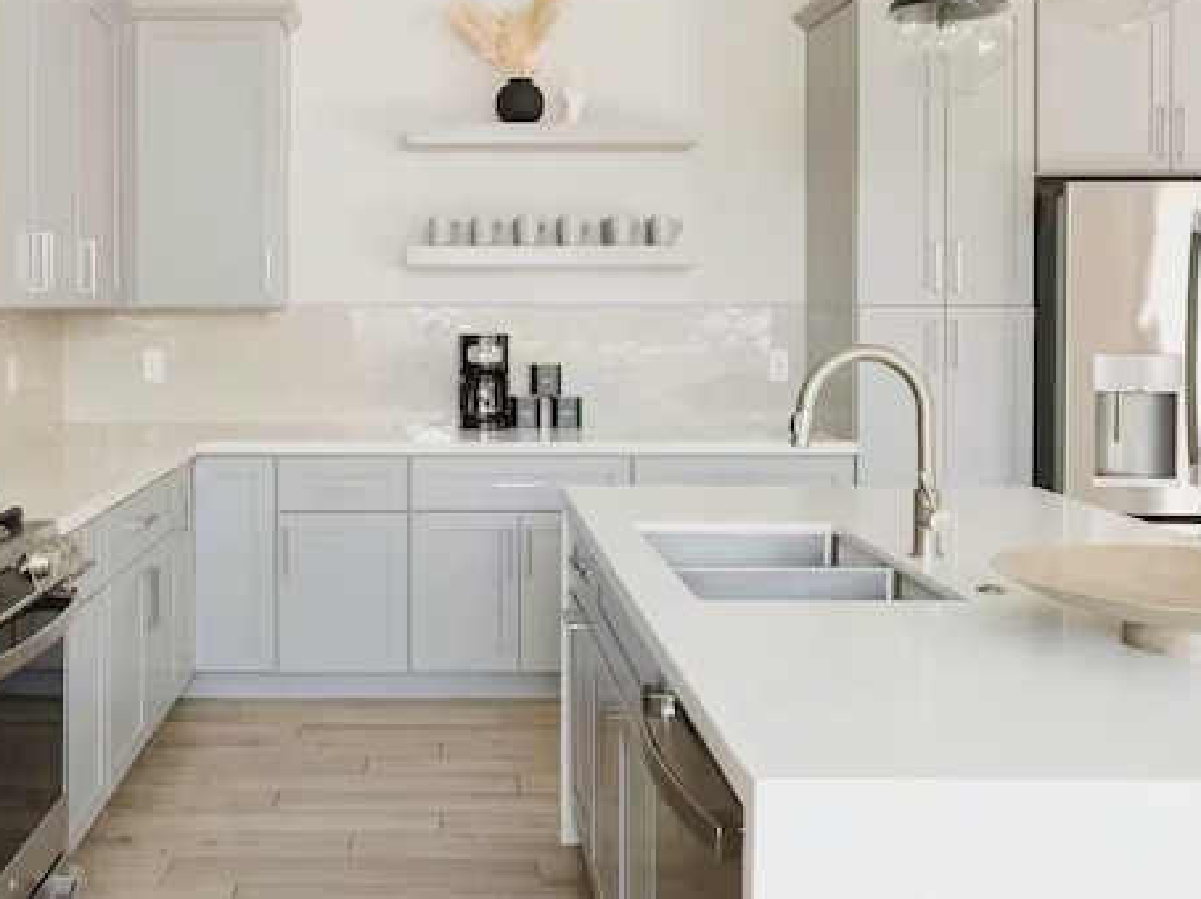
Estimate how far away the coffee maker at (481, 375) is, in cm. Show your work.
Edges: (483, 333), (485, 430)
Physical span: about 35.0 cm
Apparent span = sqrt((485 - 483)^2 + (430 - 333)^2) = 97 px
Focal length: about 1340 px
Distance = focal length * physical span / apparent span = 1340 * 35.0 / 97 = 483.5 cm
